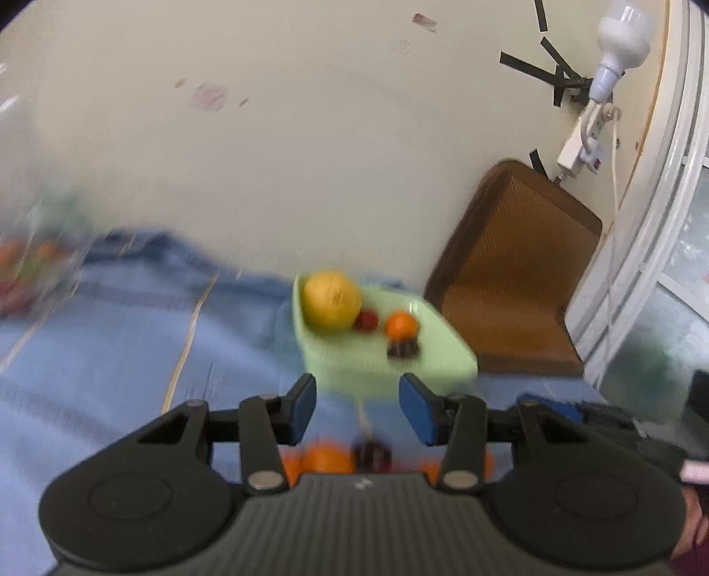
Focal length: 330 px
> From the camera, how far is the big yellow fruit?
About 0.332m.
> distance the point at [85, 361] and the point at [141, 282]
About 0.122m.
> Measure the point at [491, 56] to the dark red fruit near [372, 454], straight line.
About 0.467m.
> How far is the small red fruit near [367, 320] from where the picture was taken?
About 0.384m.
